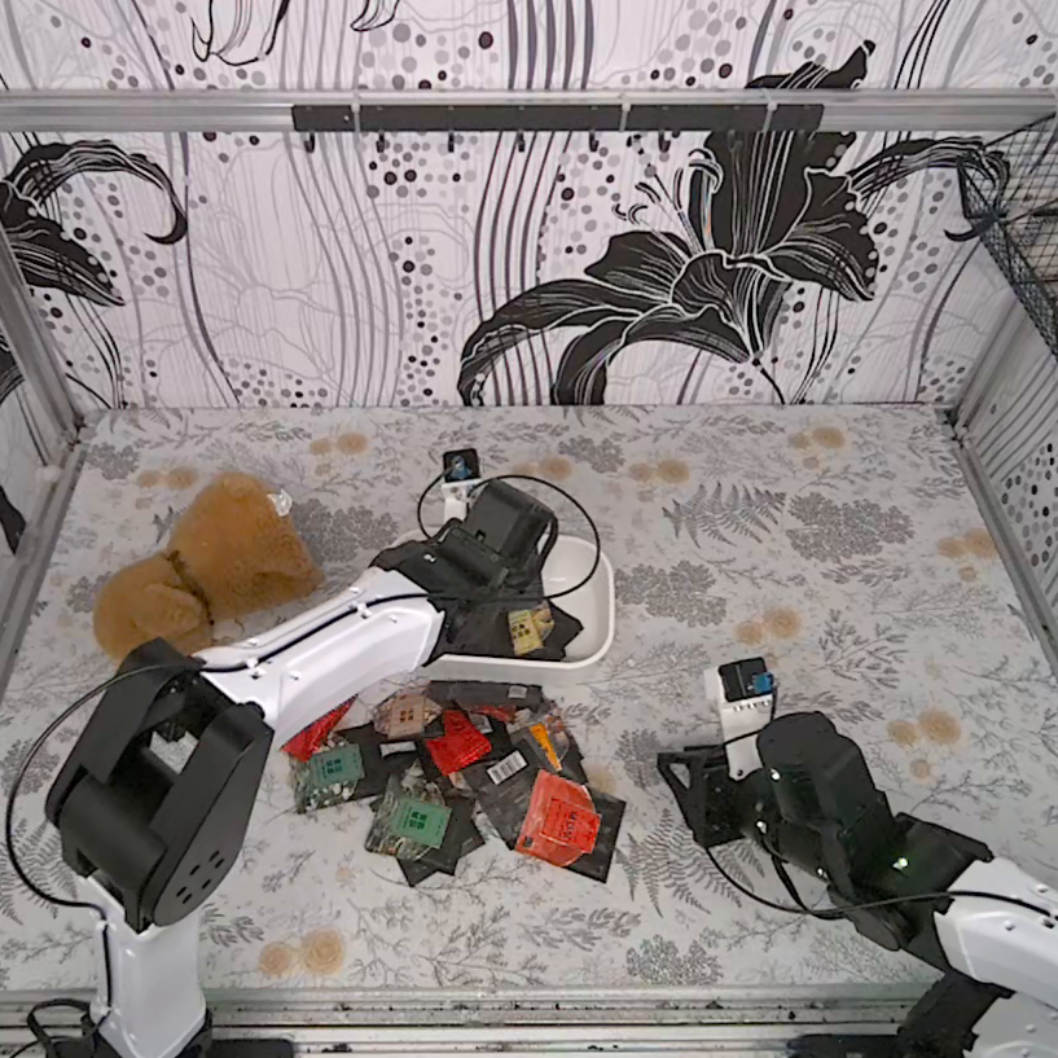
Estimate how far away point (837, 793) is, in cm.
63.8
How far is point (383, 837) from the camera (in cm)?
87.7
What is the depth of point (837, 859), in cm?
64.1
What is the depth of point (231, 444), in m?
1.212
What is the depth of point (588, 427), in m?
1.233
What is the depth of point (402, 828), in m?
0.883
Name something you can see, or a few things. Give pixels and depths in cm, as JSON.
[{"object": "white storage box", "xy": [578, 573], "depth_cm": 107.7}, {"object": "shiny red foil tea bag", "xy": [315, 734], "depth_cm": 93.1}, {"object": "brown teddy bear", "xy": [237, 548], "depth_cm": 96.9}]
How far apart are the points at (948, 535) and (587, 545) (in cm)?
45.2
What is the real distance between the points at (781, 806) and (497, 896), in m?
0.297
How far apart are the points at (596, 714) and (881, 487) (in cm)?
48.4
